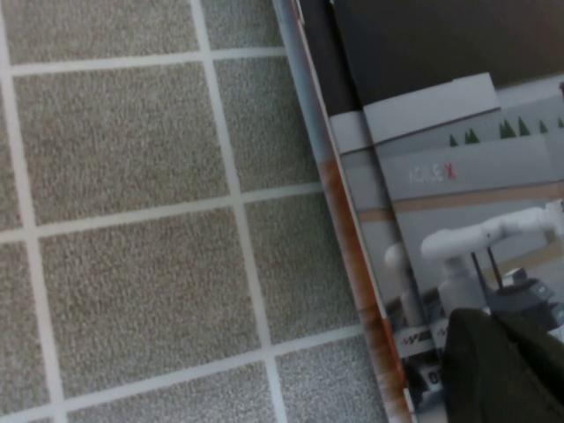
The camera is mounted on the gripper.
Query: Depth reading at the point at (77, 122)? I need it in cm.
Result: roughly 18.8 cm
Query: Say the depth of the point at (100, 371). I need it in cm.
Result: roughly 17.5 cm
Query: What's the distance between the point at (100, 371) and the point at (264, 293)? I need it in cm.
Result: roughly 6.0 cm
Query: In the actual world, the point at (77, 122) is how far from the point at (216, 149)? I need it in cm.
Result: roughly 4.9 cm
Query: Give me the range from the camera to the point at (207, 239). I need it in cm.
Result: roughly 19.0 cm
